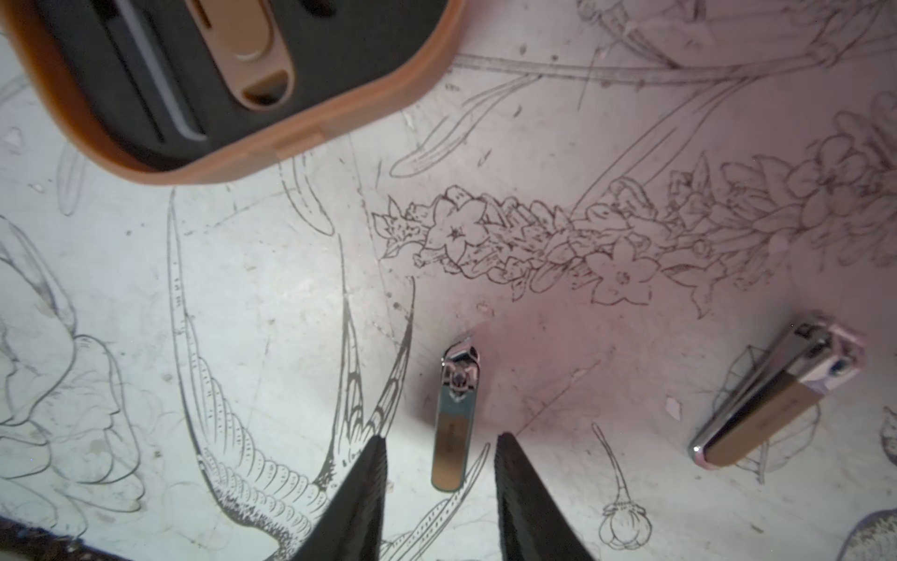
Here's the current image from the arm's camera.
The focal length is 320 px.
Sweeping your eyes across from the right edge, would the larger clipper @ (771, 398) be seen before or after the midpoint? Before.
Switching this landscape shot to portrait by rotating it 90 degrees to the left, is the small metal clipper @ (453, 417) below or above the larger clipper @ (771, 398)? Below.
